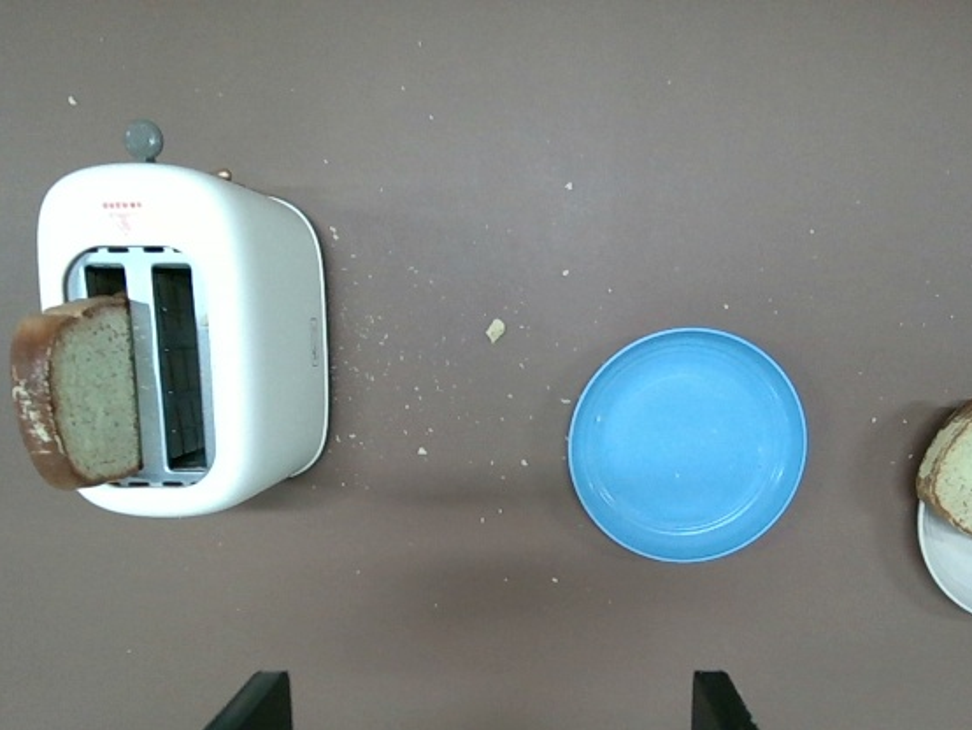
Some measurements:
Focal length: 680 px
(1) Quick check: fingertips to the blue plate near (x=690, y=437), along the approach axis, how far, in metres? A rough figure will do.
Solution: 0.42 m ahead.
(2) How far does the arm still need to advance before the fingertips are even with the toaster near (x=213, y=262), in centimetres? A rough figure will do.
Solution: Close to 26 cm.
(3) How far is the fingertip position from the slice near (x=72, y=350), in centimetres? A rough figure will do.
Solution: It measures 33 cm.
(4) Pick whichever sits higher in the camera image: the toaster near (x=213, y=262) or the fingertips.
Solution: The toaster near (x=213, y=262) is higher in the camera image.
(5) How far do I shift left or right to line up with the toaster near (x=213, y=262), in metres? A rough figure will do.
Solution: Something like 0.19 m to the left.
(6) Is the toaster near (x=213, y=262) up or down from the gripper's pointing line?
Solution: It's up in the gripper's frame.
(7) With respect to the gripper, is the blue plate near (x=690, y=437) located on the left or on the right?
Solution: Right for the blue plate near (x=690, y=437).
